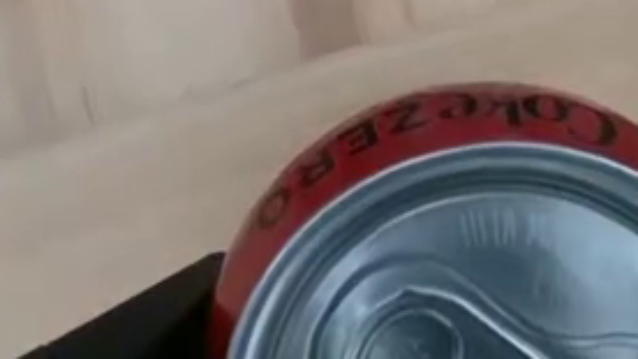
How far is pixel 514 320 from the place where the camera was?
0.07 meters

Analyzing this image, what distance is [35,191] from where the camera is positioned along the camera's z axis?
19.8cm

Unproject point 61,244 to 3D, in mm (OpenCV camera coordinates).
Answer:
(-64, 16, 199)

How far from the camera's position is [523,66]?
19.0 centimetres

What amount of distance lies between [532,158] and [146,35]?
0.29m

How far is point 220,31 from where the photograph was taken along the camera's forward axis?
334 millimetres

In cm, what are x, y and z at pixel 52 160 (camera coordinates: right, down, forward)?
(-6.6, -0.5, 19.8)

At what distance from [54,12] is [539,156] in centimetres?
30.5

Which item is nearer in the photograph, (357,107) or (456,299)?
(456,299)

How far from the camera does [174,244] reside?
7.79 inches

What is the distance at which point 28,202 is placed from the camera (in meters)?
0.20

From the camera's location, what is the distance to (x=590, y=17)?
189mm

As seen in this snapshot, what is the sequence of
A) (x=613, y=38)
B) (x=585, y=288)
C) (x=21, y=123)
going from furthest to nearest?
(x=21, y=123) → (x=613, y=38) → (x=585, y=288)

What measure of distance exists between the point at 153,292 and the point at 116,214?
10.9 centimetres

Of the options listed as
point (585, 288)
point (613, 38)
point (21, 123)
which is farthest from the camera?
point (21, 123)

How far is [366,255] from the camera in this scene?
7.5 centimetres

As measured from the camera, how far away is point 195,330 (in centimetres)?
9.0

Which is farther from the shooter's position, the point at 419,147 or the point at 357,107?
the point at 357,107

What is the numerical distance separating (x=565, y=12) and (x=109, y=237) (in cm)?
13.1

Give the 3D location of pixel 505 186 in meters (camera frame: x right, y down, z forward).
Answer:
(0.019, 0.001, 0.073)

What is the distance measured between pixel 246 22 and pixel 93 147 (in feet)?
0.50

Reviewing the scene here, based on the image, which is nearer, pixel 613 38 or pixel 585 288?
pixel 585 288
